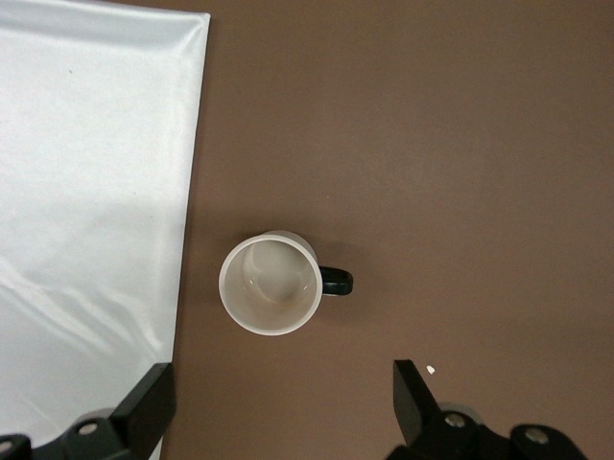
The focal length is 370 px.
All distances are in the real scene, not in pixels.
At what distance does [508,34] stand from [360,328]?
36.0cm

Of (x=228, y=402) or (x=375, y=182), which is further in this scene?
(x=228, y=402)

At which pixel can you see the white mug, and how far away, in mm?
(271, 284), 427 mm

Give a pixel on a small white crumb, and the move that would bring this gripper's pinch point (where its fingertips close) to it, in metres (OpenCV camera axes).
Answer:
(430, 367), offset (0.152, 0.099, 0.268)

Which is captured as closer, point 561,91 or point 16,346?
point 561,91

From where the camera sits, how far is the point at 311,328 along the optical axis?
1.419 ft

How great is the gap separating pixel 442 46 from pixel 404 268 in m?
0.246

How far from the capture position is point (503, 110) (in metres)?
0.401

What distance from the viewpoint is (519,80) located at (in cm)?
39.8

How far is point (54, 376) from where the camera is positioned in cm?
44.5

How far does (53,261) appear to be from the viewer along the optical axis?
432 mm

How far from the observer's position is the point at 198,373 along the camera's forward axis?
44.1 centimetres

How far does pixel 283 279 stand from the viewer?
0.426m

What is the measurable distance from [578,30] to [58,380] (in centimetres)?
71.2

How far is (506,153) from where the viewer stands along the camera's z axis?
0.406 metres

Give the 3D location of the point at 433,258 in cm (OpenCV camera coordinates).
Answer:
(14.0, 3.0, 41.9)

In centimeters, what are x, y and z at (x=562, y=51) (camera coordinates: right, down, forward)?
(27.1, -19.3, 39.4)

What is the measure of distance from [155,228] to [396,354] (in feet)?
1.030

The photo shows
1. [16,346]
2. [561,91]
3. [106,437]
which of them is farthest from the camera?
[16,346]
